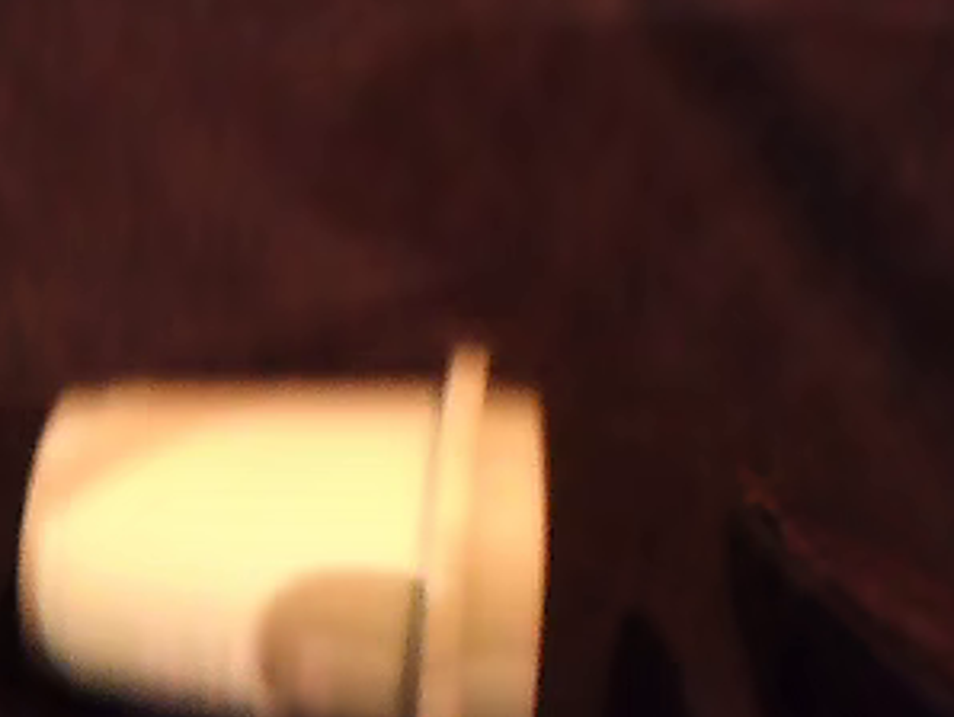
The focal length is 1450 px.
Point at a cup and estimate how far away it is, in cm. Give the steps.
Position in the image: (308, 561)
Edge pixels: (20, 574), (542, 574)
Size in pixels = 542 - 20 = 522 px
Actual size ~ 4.5 cm
Distance = focal length * actual size / size in pixels = 1450 * 4.5 / 522 = 12.5 cm
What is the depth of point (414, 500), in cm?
12.0
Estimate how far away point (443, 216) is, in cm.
17.3
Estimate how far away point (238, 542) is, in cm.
12.2
